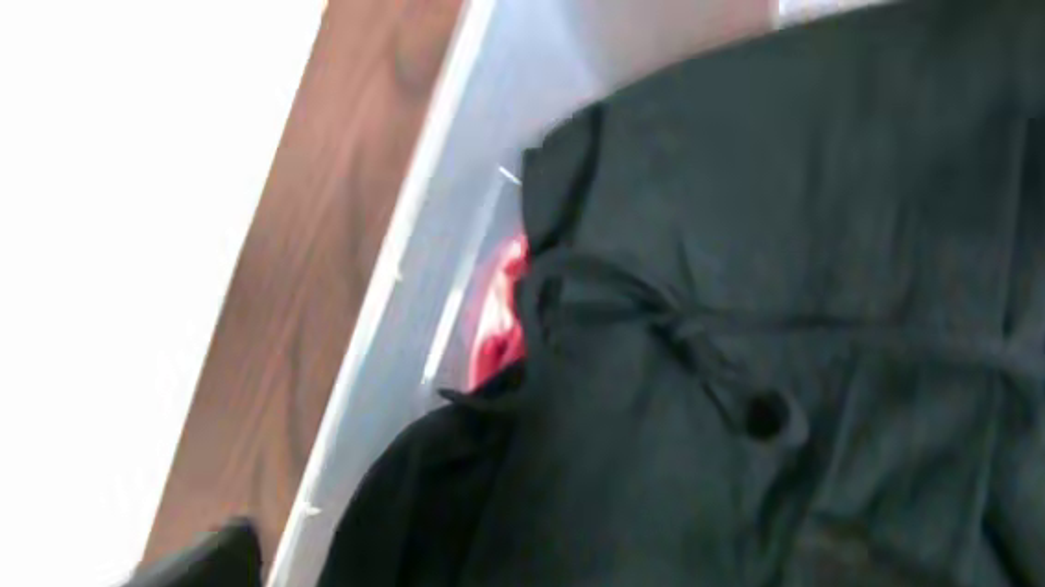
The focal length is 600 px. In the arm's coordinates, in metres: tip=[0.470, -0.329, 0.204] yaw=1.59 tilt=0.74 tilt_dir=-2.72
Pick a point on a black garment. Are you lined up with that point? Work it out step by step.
Black garment: at (809, 370)
Going straight down, the gripper lands at: (626, 504)
Gap right in the picture ≈ 0.061 m
Gap up in the picture ≈ 0.045 m
Picture right, in the arm's axes = (cos(yaw), sin(yaw)) = (cos(1.59), sin(1.59)) = (-0.019, 1.000)
Picture up, in the arm's axes = (-sin(yaw), cos(yaw)) = (-1.000, -0.019)
Move = gap right × picture right + gap up × picture up = 0.061 × (-0.019, 1.000) + 0.045 × (-1.000, -0.019) = (-0.046, 0.060) m
New position = tip + move = (0.470, -0.329) + (-0.046, 0.060) = (0.424, -0.269) m
Length of the move = √((-0.046)² + 0.060²) = 0.076 m
Lined up (within 0.02 m)? 0.076 ≥ 0.02, so no
